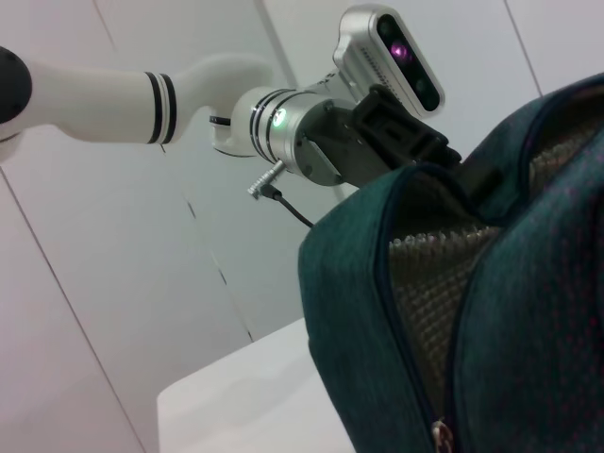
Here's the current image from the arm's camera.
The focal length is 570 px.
the spot at [97, 242] depth (from camera) (centimetres) = 144
camera depth of the spot at [194, 55] (centimetres) = 147
the spot at [143, 292] observed depth (centimetres) = 147
the spot at [97, 242]–the spot at [247, 269] distance (centimetres) = 38
